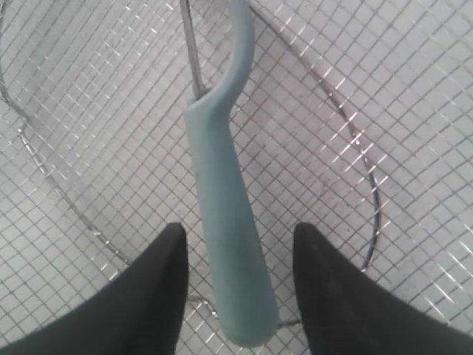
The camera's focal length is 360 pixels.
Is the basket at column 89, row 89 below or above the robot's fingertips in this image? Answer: above
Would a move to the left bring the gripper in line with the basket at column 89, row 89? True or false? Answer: true
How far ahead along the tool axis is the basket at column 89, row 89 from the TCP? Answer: 81 millimetres
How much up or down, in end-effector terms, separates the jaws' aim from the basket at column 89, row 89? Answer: up 45 millimetres
